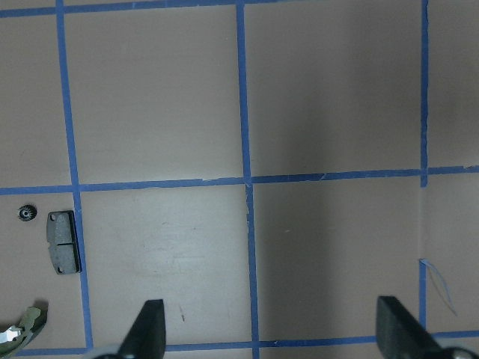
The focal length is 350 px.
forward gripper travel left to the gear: 32.1 centimeters.
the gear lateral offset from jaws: Left 31.4 centimeters.
